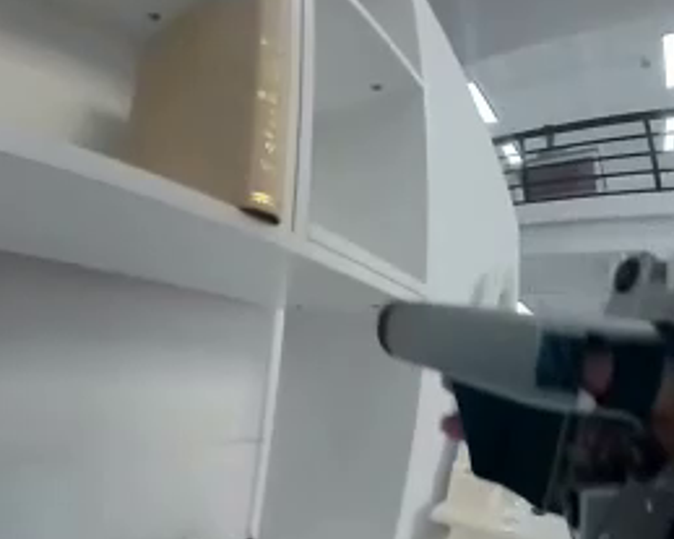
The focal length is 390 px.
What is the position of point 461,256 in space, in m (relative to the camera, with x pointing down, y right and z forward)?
(-0.049, 0.423, 1.403)

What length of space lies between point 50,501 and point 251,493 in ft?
1.199

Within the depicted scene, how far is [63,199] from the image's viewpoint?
0.195 m

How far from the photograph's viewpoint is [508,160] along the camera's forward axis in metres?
4.433

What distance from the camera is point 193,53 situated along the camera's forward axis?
1.062 feet

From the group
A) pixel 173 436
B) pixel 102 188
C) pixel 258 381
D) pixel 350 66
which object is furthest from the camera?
pixel 258 381

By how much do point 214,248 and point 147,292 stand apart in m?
0.220

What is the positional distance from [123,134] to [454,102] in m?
1.370

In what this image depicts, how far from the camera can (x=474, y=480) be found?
123.2 centimetres

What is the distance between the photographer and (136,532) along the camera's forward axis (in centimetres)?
41.3

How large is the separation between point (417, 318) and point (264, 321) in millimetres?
532

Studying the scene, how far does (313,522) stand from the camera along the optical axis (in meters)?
0.538

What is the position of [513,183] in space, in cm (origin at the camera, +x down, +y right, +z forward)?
(-92.9, 188.9, 436.5)

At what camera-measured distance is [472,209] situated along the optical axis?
155.6 cm

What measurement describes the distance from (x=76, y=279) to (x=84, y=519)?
310 millimetres

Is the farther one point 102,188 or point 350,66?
point 350,66

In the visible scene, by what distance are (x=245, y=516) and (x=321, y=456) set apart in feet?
0.659

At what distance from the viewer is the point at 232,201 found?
10.41 inches

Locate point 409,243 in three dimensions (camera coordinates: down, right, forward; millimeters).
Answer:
(-35, 98, 559)

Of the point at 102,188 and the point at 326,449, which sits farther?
the point at 326,449

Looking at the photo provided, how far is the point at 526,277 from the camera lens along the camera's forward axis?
15.753 feet

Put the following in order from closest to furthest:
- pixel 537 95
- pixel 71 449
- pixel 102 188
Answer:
1. pixel 102 188
2. pixel 71 449
3. pixel 537 95

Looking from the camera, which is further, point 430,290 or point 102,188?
point 430,290
